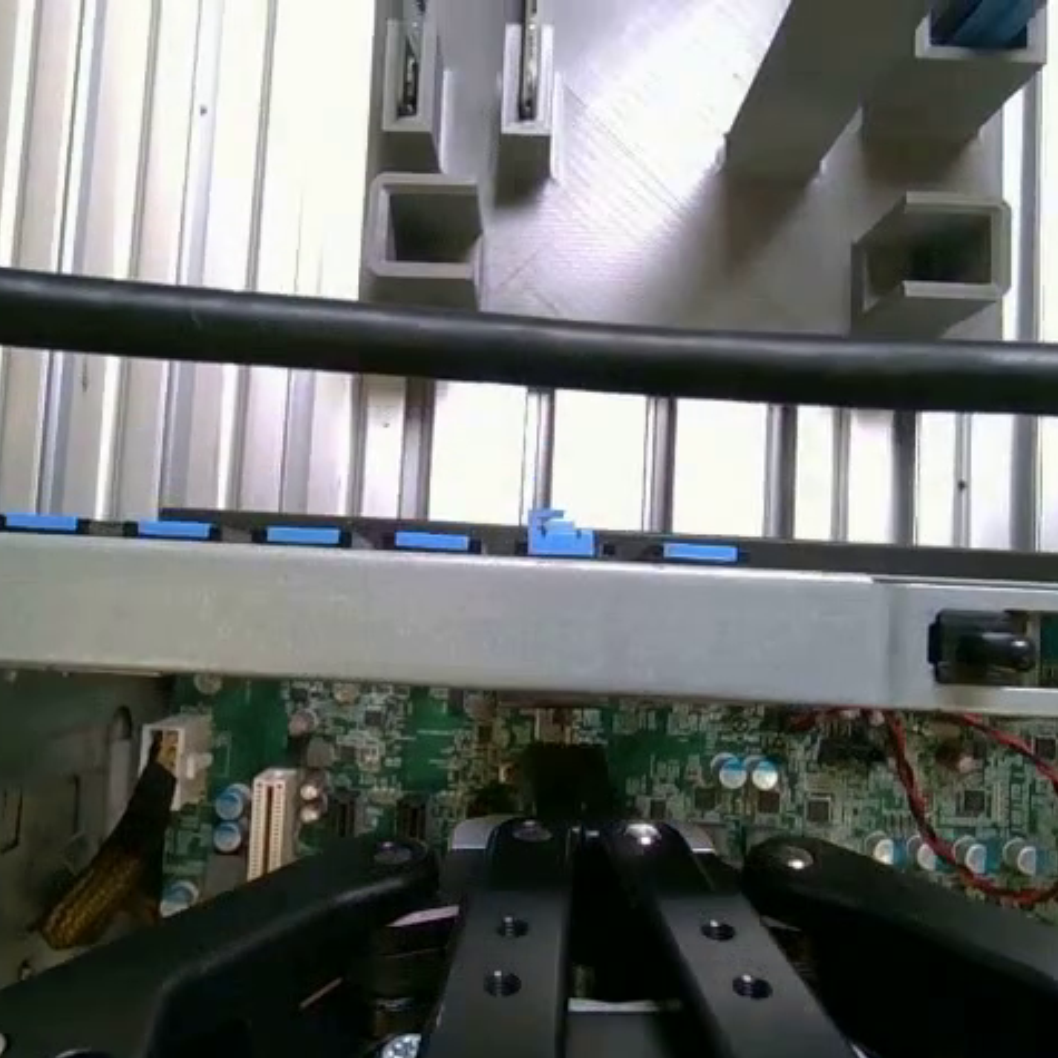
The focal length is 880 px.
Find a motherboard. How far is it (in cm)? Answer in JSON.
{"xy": [359, 758], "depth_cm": 26.2}
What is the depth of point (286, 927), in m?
0.09
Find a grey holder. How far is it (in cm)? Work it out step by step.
Location: (934, 261)
Endpoints: (851, 265), (1007, 265)
Apparent size = 1007 - 851 = 156 px
Real size ~ 4.6 cm
Depth = focal length * real size / apparent size = 880 * 4.6 / 156 = 25.9 cm
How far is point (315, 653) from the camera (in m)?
0.11
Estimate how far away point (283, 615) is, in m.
0.11
